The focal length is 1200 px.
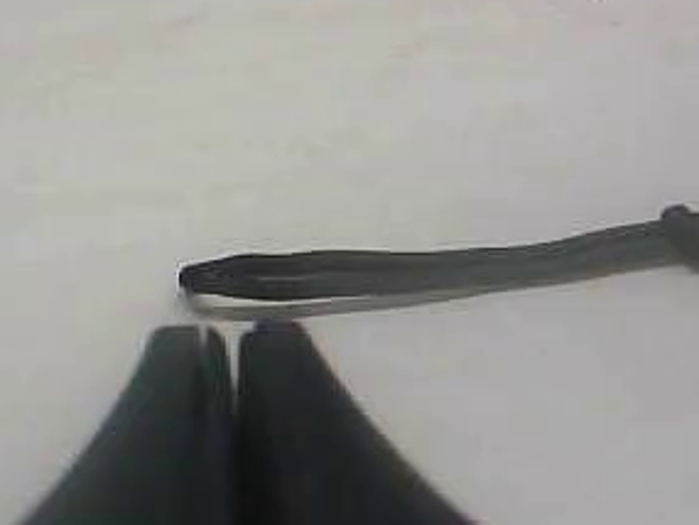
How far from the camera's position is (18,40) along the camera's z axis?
558 mm

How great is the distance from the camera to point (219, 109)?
0.501 m

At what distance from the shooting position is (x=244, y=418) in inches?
4.01

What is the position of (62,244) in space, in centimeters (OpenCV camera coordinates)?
(-10.4, -0.6, 43.4)

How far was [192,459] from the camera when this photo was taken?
3.50 inches

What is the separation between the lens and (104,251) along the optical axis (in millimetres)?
429

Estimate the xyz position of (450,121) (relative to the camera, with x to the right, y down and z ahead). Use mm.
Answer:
(40, -57, 487)

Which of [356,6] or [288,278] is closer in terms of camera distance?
[288,278]

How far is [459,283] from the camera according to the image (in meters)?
0.410

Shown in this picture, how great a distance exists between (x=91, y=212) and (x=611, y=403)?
0.652 ft

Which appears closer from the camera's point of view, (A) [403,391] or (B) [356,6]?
(A) [403,391]

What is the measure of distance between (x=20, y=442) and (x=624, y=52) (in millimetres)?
305

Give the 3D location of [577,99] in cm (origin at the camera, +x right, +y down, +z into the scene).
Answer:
(9.2, -6.6, 49.7)

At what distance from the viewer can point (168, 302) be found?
0.407m

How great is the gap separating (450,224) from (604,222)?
0.053m

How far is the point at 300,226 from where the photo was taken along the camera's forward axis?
43.7 centimetres

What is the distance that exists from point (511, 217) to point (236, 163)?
109 mm

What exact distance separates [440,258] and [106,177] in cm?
13.8

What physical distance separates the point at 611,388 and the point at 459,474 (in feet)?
0.186

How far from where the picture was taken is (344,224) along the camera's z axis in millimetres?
437
